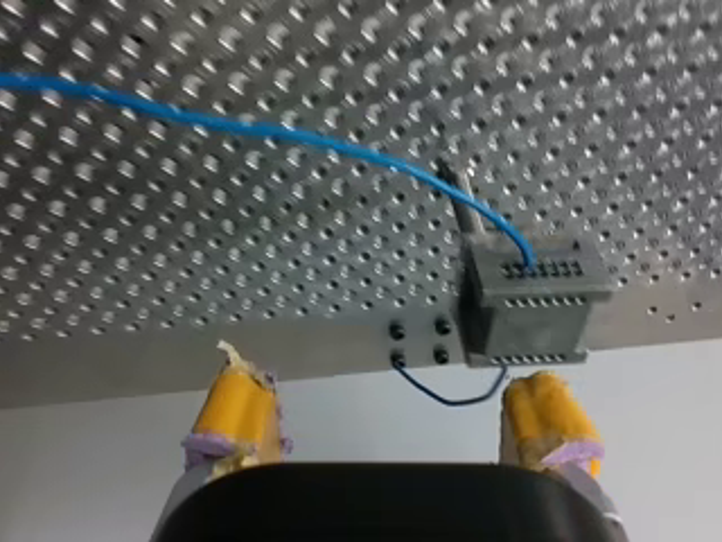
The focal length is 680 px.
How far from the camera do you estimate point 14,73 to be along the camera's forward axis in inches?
11.67

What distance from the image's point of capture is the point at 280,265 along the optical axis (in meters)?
0.386

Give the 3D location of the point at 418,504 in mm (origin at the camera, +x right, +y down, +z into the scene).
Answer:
(7, 27, 78)

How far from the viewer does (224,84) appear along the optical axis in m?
0.307

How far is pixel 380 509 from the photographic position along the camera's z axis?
0.256ft

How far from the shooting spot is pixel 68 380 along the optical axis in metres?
0.440

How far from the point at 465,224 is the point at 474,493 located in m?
0.249

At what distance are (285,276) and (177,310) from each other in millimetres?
70

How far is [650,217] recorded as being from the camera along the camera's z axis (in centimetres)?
38.4

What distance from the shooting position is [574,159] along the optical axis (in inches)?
13.83

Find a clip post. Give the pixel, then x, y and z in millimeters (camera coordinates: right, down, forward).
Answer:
(526, 306), at (55, 12, 223)

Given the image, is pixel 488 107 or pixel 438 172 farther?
pixel 438 172

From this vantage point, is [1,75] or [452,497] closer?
[452,497]

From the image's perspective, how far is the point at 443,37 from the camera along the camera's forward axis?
30.0 cm

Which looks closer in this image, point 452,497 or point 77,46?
point 452,497

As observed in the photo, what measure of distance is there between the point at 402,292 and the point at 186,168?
0.483 ft

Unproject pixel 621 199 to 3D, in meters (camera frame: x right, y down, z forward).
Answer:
(0.144, -0.039, 0.374)

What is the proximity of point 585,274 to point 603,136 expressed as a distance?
5.65 inches
